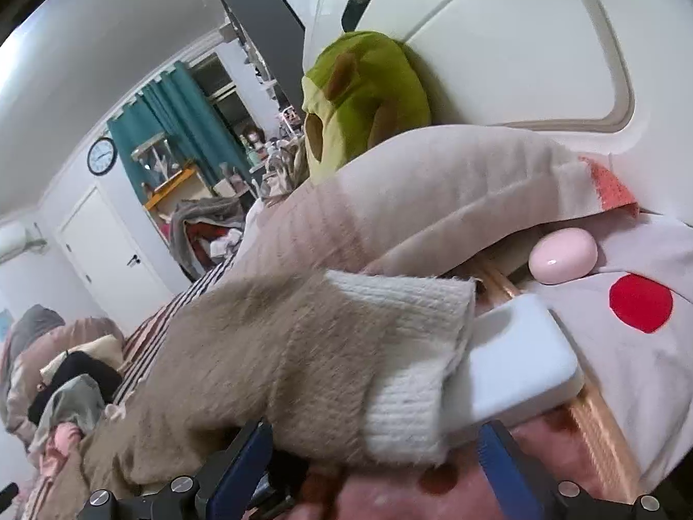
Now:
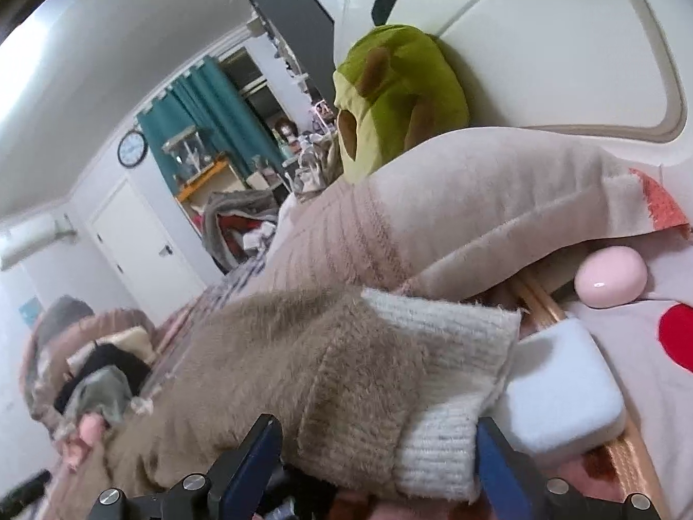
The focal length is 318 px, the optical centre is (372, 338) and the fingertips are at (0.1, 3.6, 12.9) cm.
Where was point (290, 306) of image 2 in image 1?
[261, 291]
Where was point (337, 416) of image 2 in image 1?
[304, 386]
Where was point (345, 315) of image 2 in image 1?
[311, 294]
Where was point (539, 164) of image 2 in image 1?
[493, 154]
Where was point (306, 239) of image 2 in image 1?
[274, 233]
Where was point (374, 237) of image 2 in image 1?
[337, 226]
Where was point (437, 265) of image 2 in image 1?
[396, 249]
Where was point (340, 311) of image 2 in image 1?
[306, 292]
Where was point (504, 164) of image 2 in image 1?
[460, 156]
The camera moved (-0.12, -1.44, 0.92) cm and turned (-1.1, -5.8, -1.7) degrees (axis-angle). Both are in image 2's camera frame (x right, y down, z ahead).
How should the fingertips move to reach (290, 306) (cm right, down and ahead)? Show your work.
In image 1: (261, 291)
Lens distortion: small
With the camera's turn undone = (261, 291) rotated by (1.1, 5.8, 1.7) degrees = (297, 283)
Parallax in y = 283 − 306 = -23 px
Pixels from centre = 283 − 338 = -55 px
Depth = (focal length × move down − pixels from centre × move ahead) ÷ parallax = (318 × (-1.44) − (-55) × 0.92) ÷ (-23) = (-457.92 − (-50.6)) ÷ (-23) = -407.32 ÷ (-23) = 17.7 cm
Right of the camera ≈ -4.7 cm
Down from the camera ≈ -1.9 cm
Offset = (right, down, depth) − fingertips = (-4.7, -1.9, 17.7) − (0.1, 3.6, 12.9) = (-4.8, -5.5, 4.8) cm
Between the fingers? no
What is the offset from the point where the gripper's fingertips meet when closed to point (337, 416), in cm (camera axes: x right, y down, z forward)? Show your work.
In image 1: (304, 386)
Lens distortion: small
With the camera's turn undone = (304, 386) rotated by (1.1, 5.8, 1.7) degrees = (336, 378)
Parallax in y = 378 − 416 = -38 px
Pixels from centre = 378 − 338 = 40 px
Depth = (focal length × move down − pixels from centre × move ahead) ÷ parallax = (318 × (-1.44) − 40 × 0.92) ÷ (-38) = (-457.92 − 36.8) ÷ (-38) = -494.72 ÷ (-38) = 13.0 cm
Right of the camera = (x − centre x) × depth ÷ focal length = (337 − 372) × 13.0 ÷ 318 = -1.4 cm
Down from the camera = (y − centre y) × depth ÷ focal length = (416 − 338) × 13.0 ÷ 318 = 3.2 cm
Offset = (right, down, depth) − fingertips = (-1.4, 3.2, 13.0) − (0.1, 3.6, 12.9) = (-1.5, -0.4, 0.1) cm
Between the fingers? yes
